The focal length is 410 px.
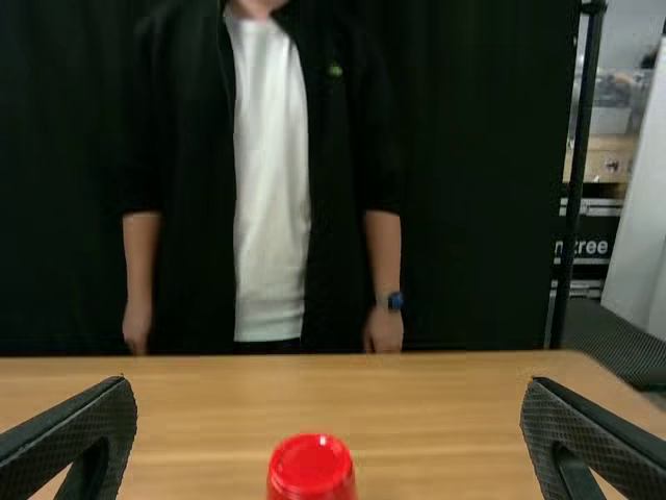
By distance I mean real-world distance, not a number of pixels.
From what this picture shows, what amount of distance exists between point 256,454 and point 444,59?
2.423ft

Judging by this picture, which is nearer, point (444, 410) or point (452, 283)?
point (444, 410)

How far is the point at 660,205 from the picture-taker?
6.189ft

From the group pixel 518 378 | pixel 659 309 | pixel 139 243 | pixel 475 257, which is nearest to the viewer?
pixel 518 378

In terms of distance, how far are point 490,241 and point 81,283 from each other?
0.818 meters

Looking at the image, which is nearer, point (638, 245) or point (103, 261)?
point (103, 261)

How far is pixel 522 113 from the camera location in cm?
80.8

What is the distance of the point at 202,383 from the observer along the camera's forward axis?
604 millimetres

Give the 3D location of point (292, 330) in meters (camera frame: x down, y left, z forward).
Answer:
(0.144, 0.061, 0.741)

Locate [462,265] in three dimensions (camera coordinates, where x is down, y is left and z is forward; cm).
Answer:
(2.9, -29.2, 86.7)

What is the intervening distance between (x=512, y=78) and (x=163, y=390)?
83.9cm

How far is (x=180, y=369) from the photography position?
644mm

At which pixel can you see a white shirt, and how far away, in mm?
[270,188], 669 mm

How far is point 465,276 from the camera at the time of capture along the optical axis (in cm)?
87.5

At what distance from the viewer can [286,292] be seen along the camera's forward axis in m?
0.719

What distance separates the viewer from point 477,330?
2.990ft

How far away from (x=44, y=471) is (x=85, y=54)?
81.4 centimetres

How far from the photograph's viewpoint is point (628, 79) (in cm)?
207.5
